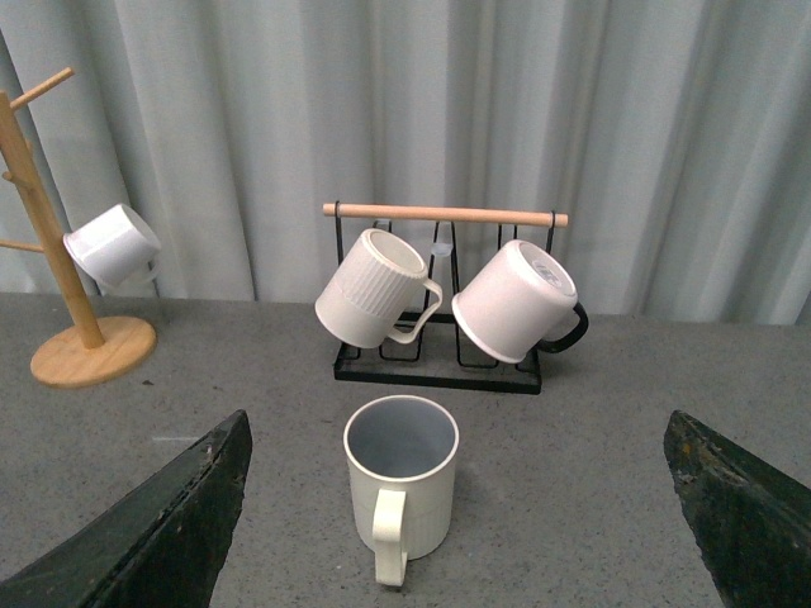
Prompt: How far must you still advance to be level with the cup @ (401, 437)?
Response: Close to 9.0in.

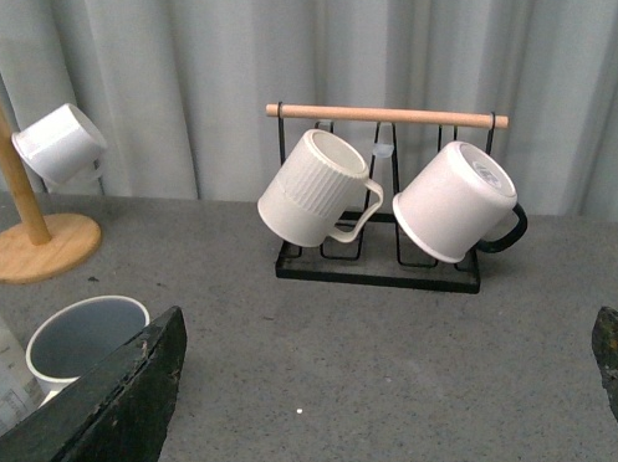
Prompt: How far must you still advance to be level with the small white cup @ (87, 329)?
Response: Close to 8.1in.

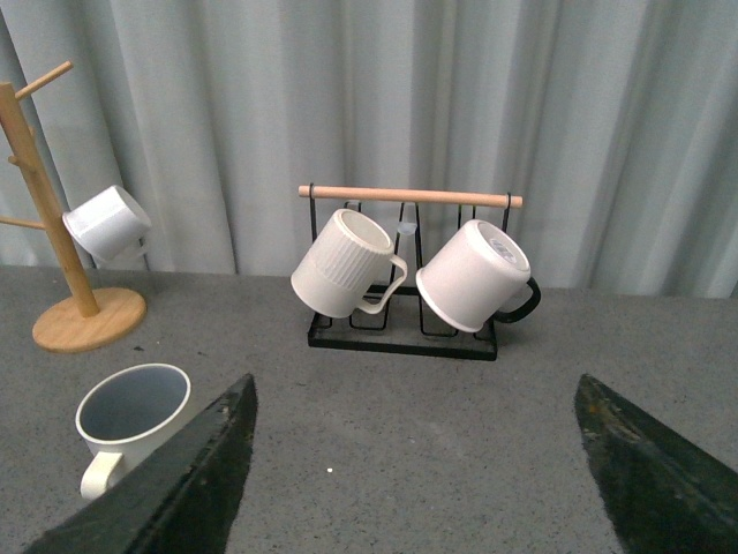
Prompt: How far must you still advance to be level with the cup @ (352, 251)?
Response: Close to 13.6in.

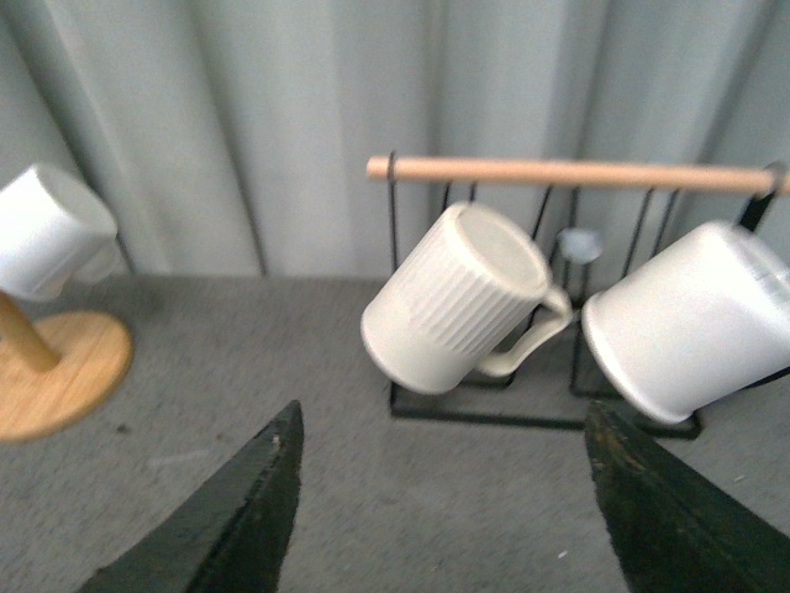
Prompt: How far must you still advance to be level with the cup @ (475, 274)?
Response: Close to 6.0in.

